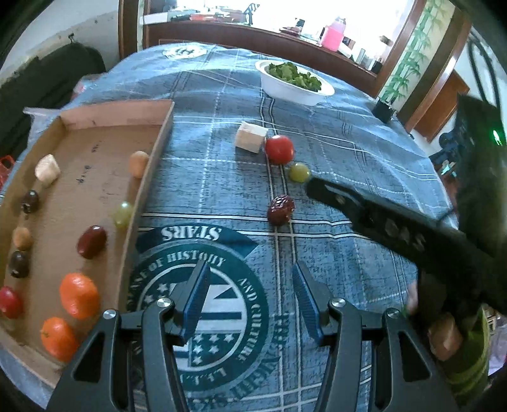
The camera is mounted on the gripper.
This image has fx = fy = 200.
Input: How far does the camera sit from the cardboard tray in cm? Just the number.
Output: 17.4
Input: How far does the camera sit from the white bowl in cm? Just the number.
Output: 26.4
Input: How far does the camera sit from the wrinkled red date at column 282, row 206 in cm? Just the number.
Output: 16.6
